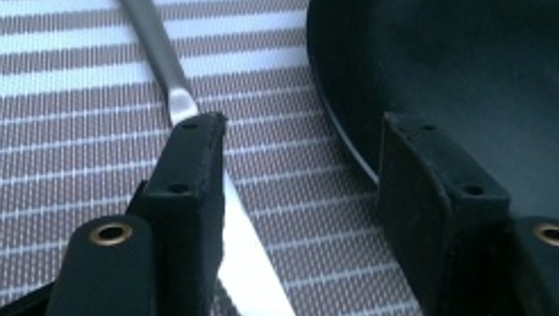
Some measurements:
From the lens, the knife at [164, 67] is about 0.186 m away.
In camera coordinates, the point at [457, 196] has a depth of 0.074 m.
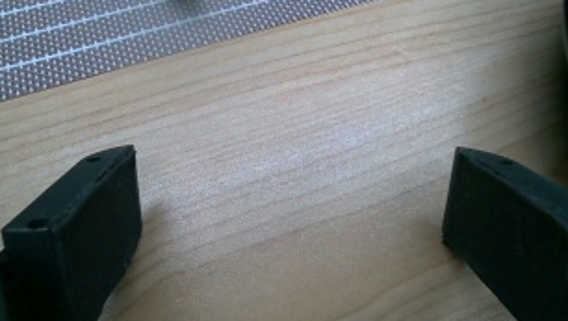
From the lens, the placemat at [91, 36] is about 0.126 m away.
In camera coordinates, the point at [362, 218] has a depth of 0.106 m.
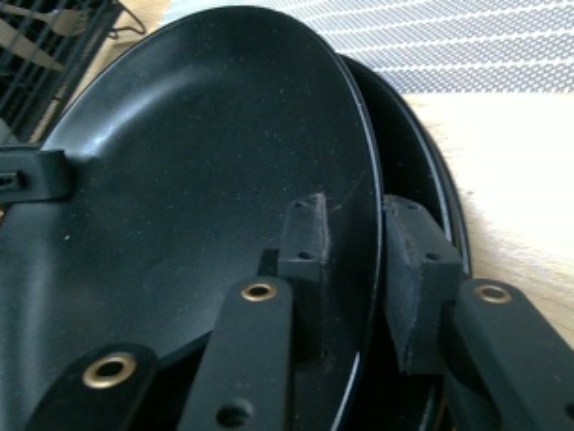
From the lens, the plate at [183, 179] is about 0.207 m away.
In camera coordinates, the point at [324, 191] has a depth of 0.138 m.
